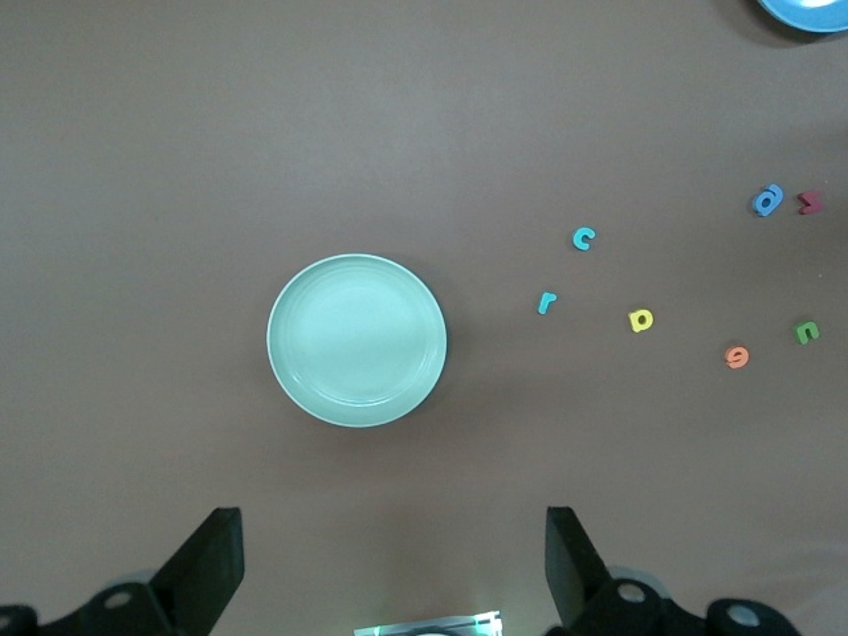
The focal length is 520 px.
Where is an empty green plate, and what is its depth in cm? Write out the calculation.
Location: (357, 339)
Edges: (266, 341), (447, 341)
Span in pixels = 447 − 266 = 181 px
Actual span ≈ 19.9 cm
Distance = focal length × actual span / span in pixels = 520 × 19.9 / 181 = 57.2 cm
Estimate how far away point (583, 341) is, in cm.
60.5
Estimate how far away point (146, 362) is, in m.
0.590
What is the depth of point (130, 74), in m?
0.528
